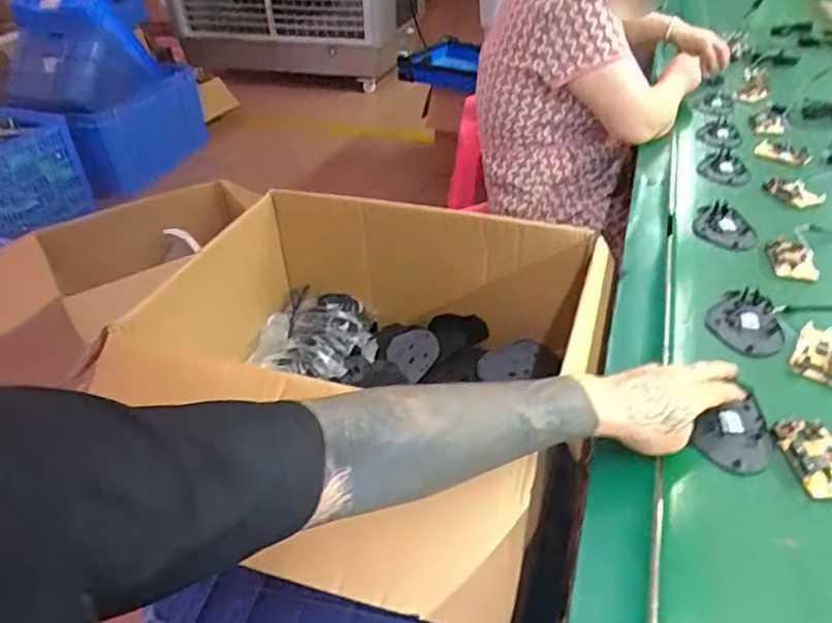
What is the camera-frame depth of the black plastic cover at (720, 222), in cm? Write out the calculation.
Edges: (692, 230), (754, 231)
Real size parallel to the image plane ≈ 8.5 cm
Size in pixels = √((754 - 692)² + (231 - 230)²) = 62 px
Focal length ≈ 600 px
Depth = focal length · real size / size in pixels = 600 · 8.5 / 62 = 82.3 cm
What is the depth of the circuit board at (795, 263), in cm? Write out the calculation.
Edges: (765, 254), (813, 254)
Real size parallel to the image plane ≈ 6.0 cm
Size in pixels = 813 - 765 = 48 px
Depth = focal length · real size / size in pixels = 600 · 6.0 / 48 = 75.0 cm
